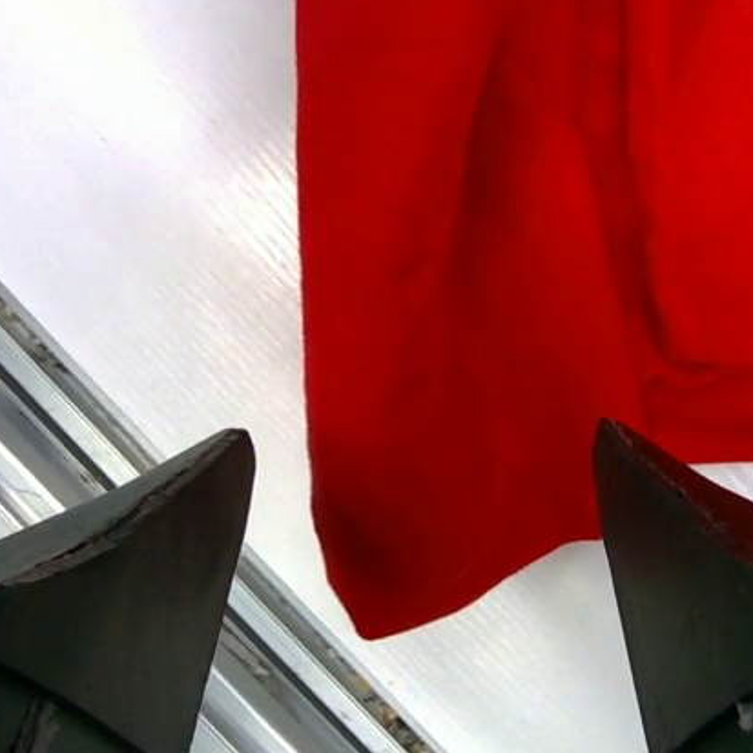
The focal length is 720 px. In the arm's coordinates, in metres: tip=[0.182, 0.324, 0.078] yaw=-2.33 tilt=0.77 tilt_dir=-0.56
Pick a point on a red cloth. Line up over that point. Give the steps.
Red cloth: at (675, 172)
Where the gripper would land: (441, 420)
Error right in the picture ≈ 0.053 m
Error up in the picture ≈ 0.057 m
Picture right, in the arm's axes = (cos(yaw), sin(yaw)) = (cos(-2.33), sin(-2.33)) = (-0.688, -0.725)
Picture up, in the arm's axes = (-sin(yaw), cos(yaw)) = (0.725, -0.688)
Move = error right × picture right + error up × picture up = 0.053 × (-0.688, -0.725) + 0.057 × (0.725, -0.688) = (0.005, -0.078) m
New position = tip + move = (0.182, 0.324) + (0.005, -0.078) = (0.187, 0.246) m
Length of the move = √(0.005² + (-0.078)²) = 0.078 m
Lined up before moving (within 0.02 m)? 0.078 ≥ 0.02, so no
